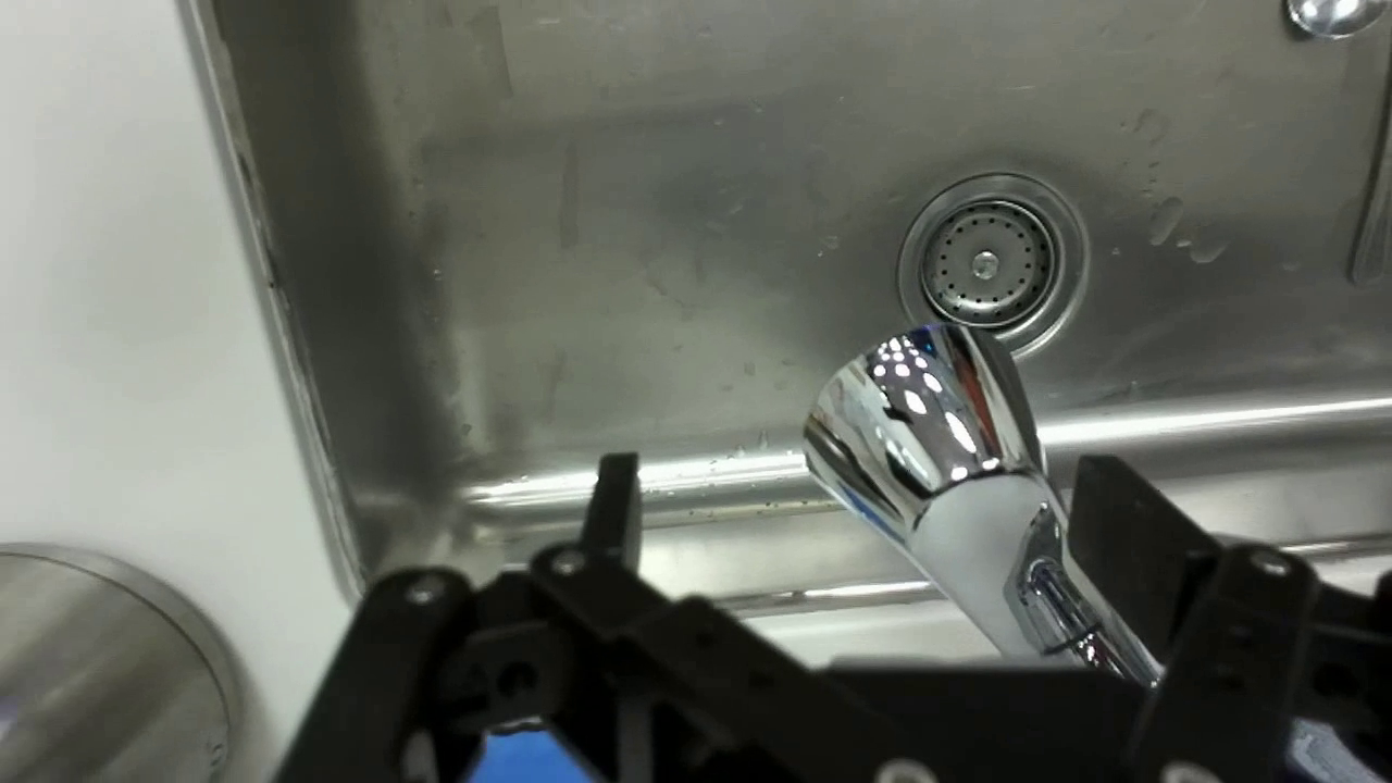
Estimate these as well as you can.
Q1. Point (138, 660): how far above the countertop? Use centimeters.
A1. roughly 3.4 centimeters

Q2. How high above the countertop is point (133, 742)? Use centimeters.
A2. roughly 5.6 centimeters

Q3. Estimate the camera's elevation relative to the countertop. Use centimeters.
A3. roughly 35.1 centimeters

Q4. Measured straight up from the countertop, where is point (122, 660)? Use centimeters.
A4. roughly 3.9 centimeters

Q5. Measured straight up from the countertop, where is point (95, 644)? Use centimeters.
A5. roughly 4.1 centimeters

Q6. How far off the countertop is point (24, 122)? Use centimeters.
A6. roughly 0.0 centimeters

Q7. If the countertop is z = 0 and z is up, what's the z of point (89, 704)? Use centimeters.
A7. roughly 6.0 centimeters

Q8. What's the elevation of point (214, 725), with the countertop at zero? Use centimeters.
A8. roughly 2.0 centimeters

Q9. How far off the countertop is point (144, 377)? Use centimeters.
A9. roughly 0.0 centimeters

